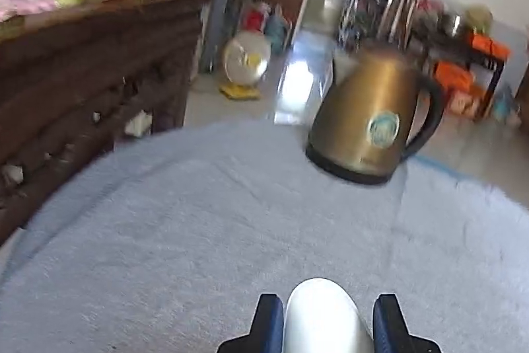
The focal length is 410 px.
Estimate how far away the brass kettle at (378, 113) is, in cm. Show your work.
True size ≈ 21.3 cm
Edges: (331, 173), (415, 68)
Size in pixels = √((415 − 331)² + (173 − 68)²) = 134 px
Distance = focal length × true size ÷ size in pixels = 410 × 21.3 ÷ 134 = 65.2 cm
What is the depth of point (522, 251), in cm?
62.3
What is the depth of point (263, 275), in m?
0.412
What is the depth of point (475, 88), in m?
4.054
